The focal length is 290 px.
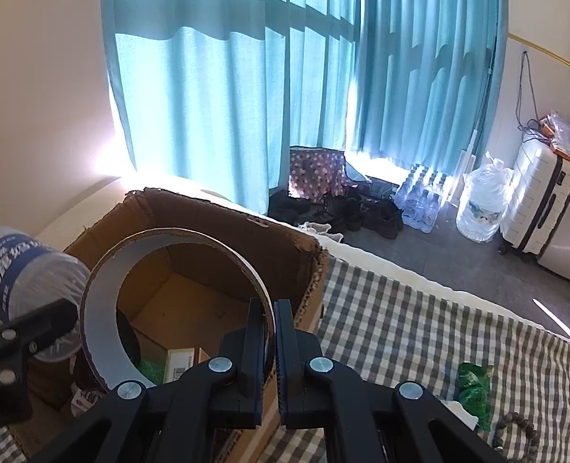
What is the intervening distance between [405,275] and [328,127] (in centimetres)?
146.4

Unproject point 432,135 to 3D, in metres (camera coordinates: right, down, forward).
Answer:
(0.960, -0.618, 1.642)

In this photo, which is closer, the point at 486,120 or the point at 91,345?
the point at 91,345

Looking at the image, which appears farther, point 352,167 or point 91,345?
point 352,167

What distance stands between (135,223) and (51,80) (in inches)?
14.01

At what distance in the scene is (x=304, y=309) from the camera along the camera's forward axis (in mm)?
189

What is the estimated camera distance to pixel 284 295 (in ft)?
0.969

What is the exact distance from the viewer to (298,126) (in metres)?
1.498

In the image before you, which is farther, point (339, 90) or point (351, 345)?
point (339, 90)

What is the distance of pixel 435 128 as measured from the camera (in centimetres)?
160.8

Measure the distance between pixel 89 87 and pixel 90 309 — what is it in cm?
52.3

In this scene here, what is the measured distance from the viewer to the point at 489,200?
124.0cm

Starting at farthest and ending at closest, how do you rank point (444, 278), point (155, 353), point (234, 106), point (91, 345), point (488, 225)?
point (488, 225)
point (444, 278)
point (234, 106)
point (155, 353)
point (91, 345)

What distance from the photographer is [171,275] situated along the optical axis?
14.87 inches

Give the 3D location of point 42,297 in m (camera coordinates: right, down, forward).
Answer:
(-0.112, 0.031, 0.099)

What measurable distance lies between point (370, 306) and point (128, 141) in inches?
24.65

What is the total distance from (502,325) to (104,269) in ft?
1.397

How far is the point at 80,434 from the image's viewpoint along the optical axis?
4.2 cm

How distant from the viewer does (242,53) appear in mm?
815

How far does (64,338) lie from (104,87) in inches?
21.01

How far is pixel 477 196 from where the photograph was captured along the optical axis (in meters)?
1.285

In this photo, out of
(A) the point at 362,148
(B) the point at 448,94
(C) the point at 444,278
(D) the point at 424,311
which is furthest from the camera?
(A) the point at 362,148

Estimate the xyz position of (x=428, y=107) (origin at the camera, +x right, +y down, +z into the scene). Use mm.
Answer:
(913, -776, 1564)
